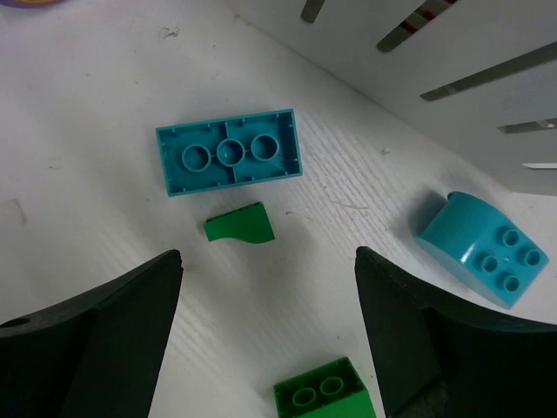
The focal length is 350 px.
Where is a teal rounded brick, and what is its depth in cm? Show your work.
Pixel: (483, 248)
Edges: (438, 212), (528, 285)
Size in pixels = sqrt((528 - 438)^2 + (285 - 212)^2) = 116 px
Real size: about 5.5 cm
Distance from the camera = focal length * real size / size in pixels = 350 * 5.5 / 116 = 16.6 cm
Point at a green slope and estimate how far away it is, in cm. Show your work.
Pixel: (240, 226)
Edges: (208, 240), (268, 220)
Size in pixels = sqrt((268 - 208)^2 + (240 - 220)^2) = 63 px
Real size: about 3.1 cm
Distance from the camera = focal length * real size / size in pixels = 350 * 3.1 / 63 = 17.2 cm
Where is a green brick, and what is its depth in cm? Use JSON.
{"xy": [324, 396], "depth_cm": 18.3}
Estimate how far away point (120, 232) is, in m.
0.178
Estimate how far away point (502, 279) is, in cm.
16.5
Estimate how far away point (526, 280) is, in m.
0.169
